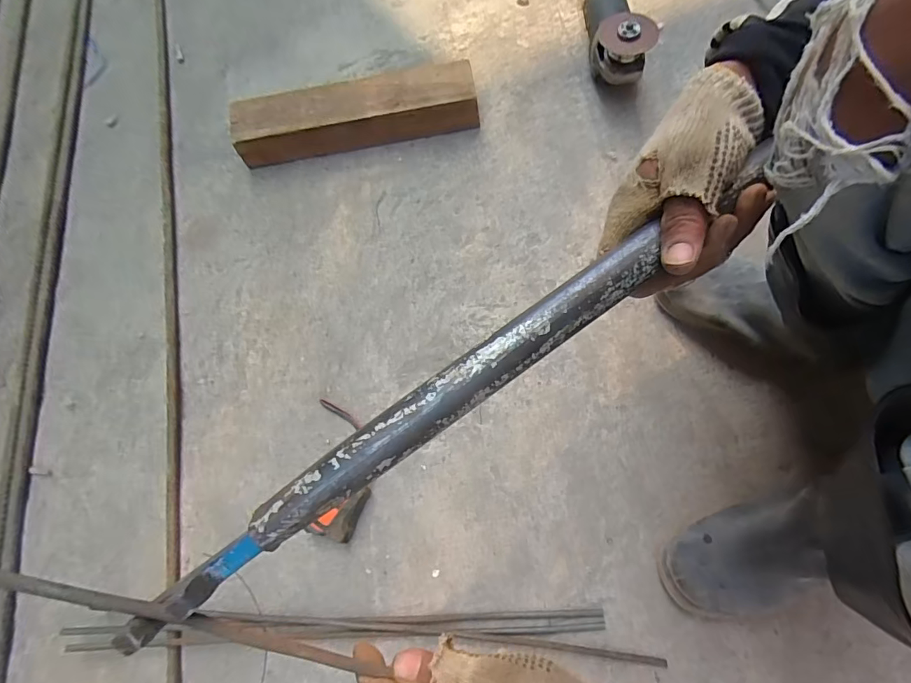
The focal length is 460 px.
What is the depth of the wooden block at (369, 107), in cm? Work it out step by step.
Edges: (230, 137), (476, 91)
Physical span ≈ 36.0 cm
Apparent span = √((476 - 230)² + (137 - 91)²) = 250 px
Depth = focal length × physical span / apparent span = 460 × 36.0 / 250 = 66.2 cm
